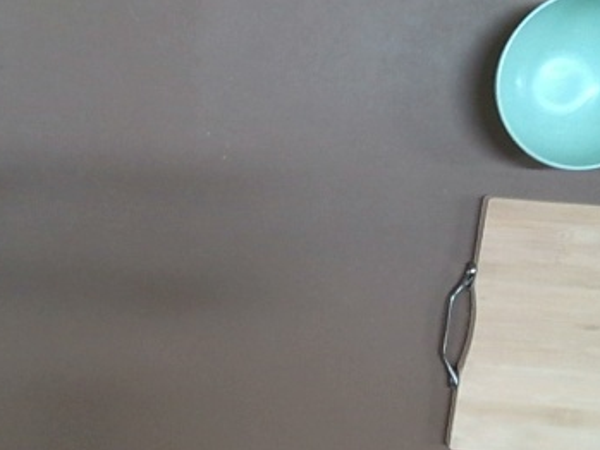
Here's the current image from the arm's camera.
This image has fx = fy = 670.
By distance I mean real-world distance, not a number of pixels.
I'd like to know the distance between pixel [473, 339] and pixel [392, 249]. 10.7 cm.
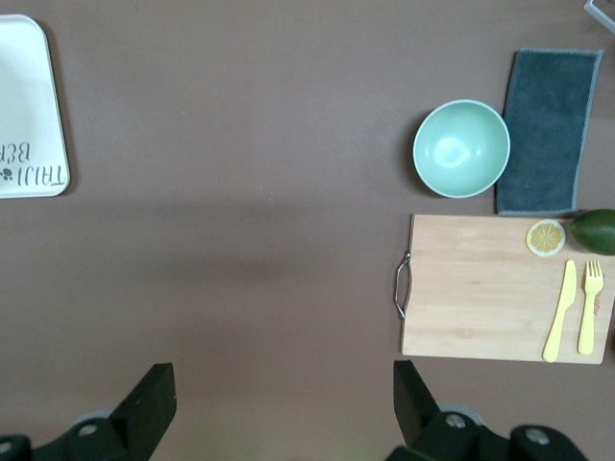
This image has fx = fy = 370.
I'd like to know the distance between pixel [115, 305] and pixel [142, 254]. 10.8 cm.
